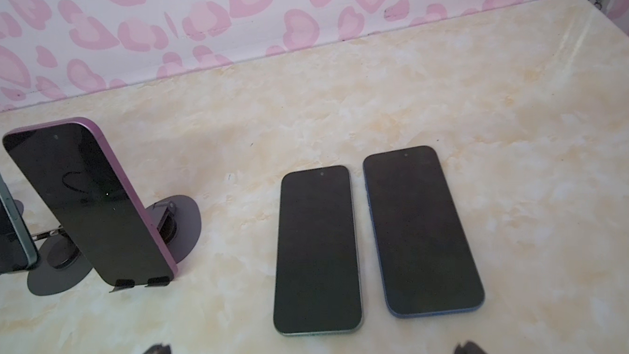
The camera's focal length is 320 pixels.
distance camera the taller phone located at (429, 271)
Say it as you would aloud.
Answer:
twenty-four centimetres
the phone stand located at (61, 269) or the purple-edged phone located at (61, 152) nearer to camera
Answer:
the purple-edged phone
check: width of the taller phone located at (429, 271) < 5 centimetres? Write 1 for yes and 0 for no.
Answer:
0
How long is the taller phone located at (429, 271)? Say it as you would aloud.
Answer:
fourteen centimetres
